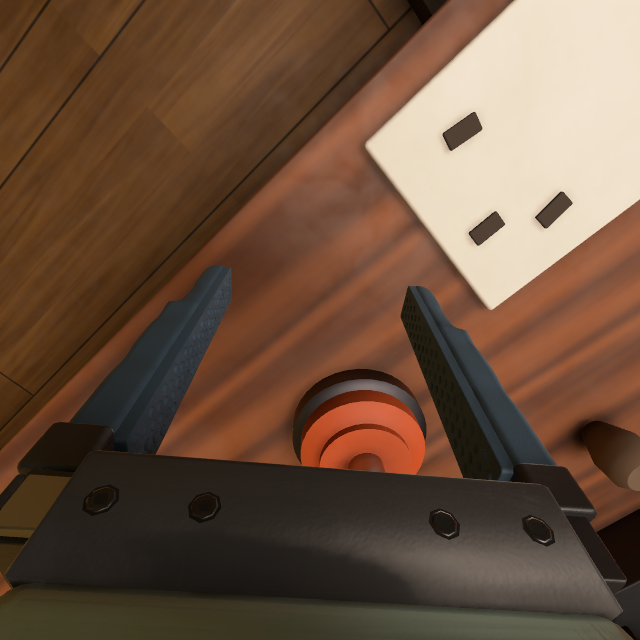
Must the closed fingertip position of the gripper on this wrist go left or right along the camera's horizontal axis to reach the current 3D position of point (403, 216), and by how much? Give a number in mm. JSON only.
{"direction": "right", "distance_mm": 58}

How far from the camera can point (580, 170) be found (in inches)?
9.04

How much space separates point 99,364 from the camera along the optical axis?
27.7 cm

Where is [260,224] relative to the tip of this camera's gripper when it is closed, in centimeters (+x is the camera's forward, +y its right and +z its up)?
(7.5, -4.0, 5.2)

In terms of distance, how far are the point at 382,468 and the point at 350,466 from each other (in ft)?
0.075

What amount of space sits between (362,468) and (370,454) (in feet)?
0.048

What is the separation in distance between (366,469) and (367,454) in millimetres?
14

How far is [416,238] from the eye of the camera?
0.250 metres

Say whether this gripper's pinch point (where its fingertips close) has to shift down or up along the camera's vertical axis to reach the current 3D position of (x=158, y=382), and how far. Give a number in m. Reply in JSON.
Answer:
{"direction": "down", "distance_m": 0.029}

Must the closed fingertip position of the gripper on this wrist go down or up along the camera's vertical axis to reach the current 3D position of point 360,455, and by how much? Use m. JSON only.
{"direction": "down", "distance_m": 0.110}

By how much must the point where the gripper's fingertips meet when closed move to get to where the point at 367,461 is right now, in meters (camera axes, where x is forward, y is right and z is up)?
(0.081, 0.034, -0.112)

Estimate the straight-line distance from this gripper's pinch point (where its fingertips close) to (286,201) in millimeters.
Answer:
99

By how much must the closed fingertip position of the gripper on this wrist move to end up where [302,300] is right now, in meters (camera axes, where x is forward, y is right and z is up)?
(0.096, -0.012, 0.001)

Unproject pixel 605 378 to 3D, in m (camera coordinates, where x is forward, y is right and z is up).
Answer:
(0.297, 0.238, -0.049)

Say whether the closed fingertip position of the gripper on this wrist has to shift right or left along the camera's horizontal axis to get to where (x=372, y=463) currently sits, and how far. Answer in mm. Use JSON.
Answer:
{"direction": "right", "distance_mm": 37}

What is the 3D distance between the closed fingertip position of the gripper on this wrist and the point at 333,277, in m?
0.093

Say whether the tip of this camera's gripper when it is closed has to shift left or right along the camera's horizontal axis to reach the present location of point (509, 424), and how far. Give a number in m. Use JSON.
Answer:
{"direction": "right", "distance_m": 0.049}

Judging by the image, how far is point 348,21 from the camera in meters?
0.788

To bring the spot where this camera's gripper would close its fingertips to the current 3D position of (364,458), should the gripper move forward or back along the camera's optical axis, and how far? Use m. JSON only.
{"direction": "forward", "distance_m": 0.084}

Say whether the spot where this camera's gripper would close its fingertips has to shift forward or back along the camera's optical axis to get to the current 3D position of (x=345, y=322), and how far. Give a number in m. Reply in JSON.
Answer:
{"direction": "forward", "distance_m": 0.104}
